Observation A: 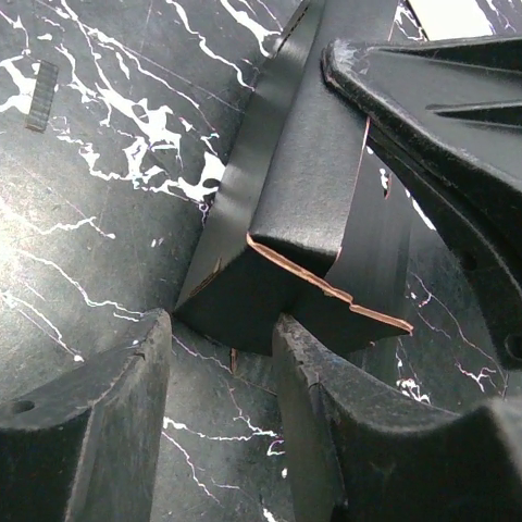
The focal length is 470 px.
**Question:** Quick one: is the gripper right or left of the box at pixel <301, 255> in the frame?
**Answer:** Left

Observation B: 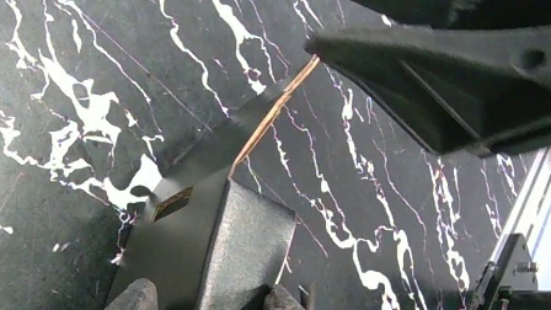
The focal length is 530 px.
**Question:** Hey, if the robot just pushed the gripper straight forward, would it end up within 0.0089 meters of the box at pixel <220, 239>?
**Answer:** No

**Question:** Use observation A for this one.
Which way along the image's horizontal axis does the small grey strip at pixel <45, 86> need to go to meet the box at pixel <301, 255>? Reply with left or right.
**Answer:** Right

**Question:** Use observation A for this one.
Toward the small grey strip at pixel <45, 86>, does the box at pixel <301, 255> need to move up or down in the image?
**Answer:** Up

